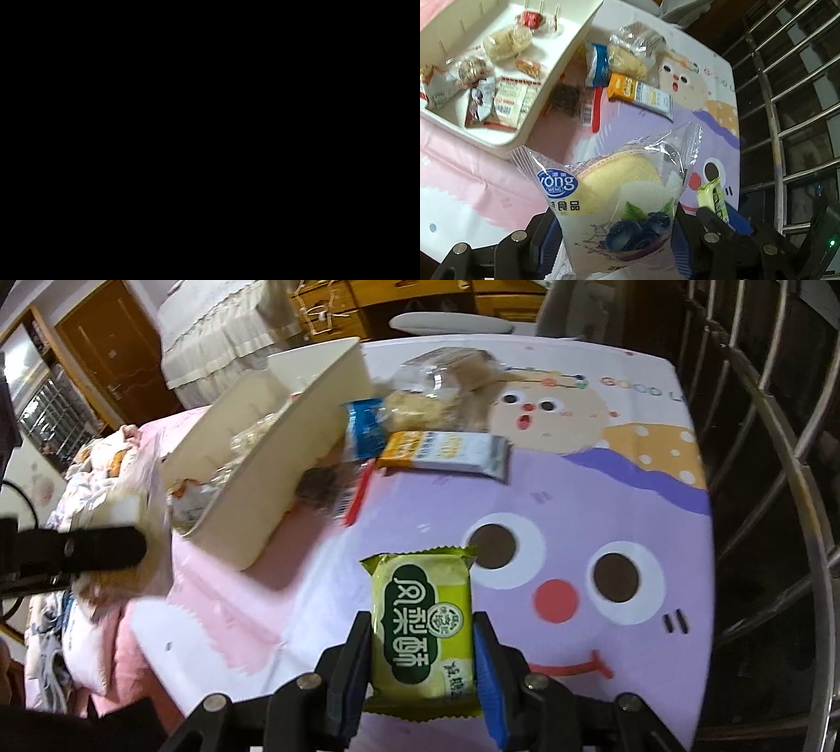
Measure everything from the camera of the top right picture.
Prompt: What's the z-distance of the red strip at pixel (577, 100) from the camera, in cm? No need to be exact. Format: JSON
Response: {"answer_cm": 31}

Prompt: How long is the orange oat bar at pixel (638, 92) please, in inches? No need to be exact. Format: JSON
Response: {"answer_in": 5}

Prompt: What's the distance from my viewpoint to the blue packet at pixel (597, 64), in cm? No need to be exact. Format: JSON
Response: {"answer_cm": 32}

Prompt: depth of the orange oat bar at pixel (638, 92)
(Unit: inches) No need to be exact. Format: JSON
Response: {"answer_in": 14}

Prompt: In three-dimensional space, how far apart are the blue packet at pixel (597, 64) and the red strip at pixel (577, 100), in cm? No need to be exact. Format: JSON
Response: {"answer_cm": 7}

